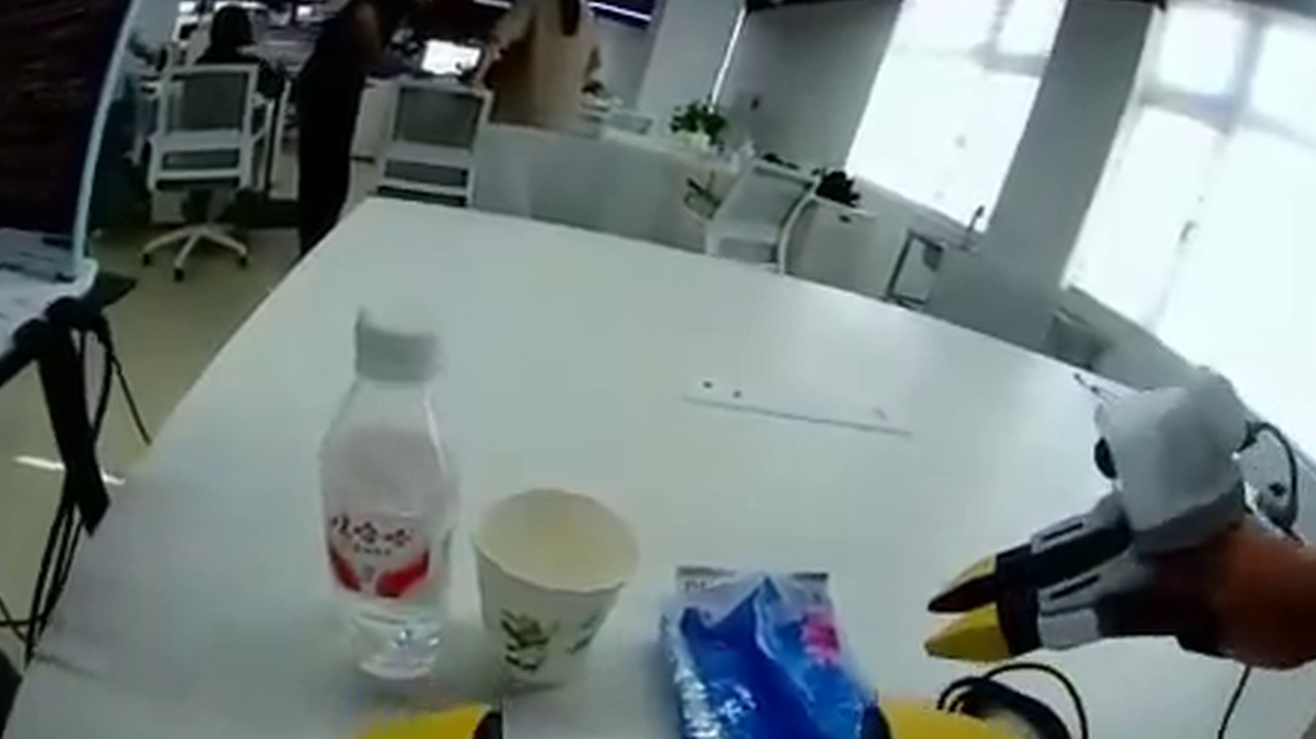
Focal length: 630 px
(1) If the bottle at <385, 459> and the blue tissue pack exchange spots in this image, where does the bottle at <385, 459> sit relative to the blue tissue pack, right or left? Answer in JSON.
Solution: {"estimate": "right"}
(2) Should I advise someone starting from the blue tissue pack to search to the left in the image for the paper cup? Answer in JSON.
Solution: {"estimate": "yes"}
